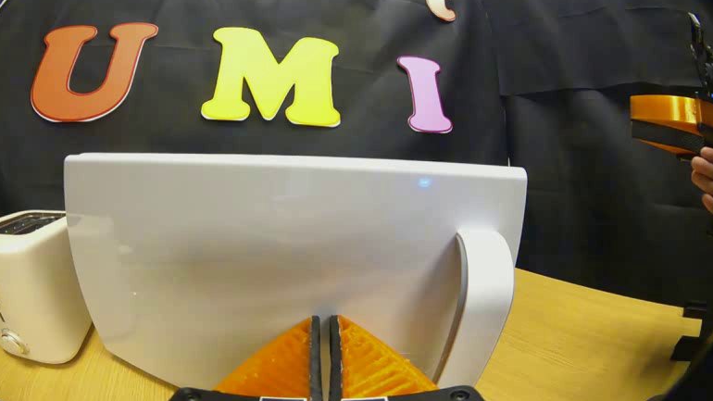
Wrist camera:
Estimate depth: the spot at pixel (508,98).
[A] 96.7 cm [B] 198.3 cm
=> [A] 96.7 cm
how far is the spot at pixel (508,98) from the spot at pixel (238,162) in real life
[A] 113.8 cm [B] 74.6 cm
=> [A] 113.8 cm
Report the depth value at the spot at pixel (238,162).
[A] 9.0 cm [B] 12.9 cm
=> [B] 12.9 cm
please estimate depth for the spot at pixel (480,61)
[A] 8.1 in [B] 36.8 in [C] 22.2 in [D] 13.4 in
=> [B] 36.8 in
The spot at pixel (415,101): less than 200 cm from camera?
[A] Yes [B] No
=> [A] Yes
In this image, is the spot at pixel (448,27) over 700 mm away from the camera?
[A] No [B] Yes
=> [B] Yes
